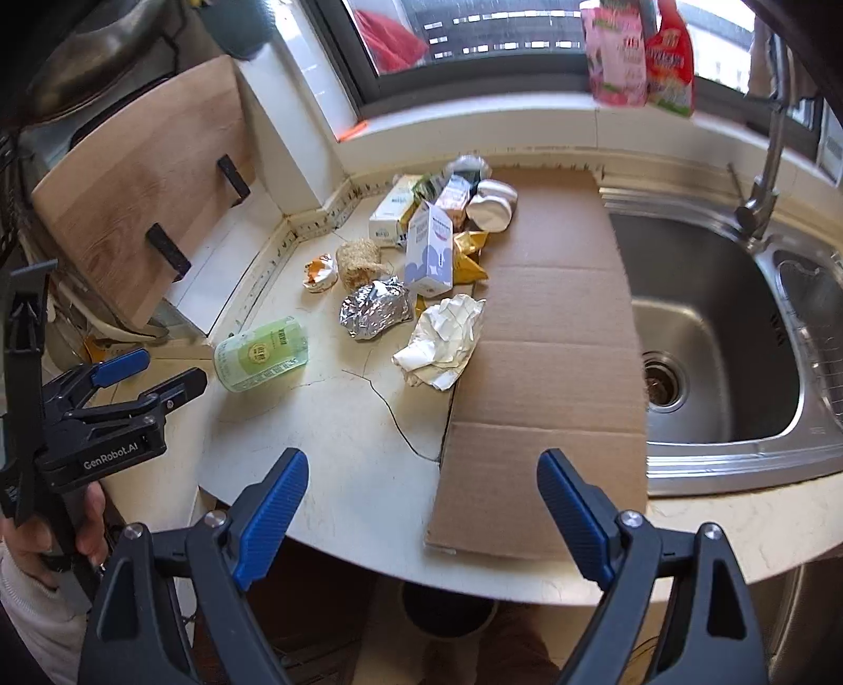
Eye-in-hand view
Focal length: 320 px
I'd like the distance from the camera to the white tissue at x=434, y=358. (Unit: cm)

26.6cm

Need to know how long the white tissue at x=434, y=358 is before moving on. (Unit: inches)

3.7in

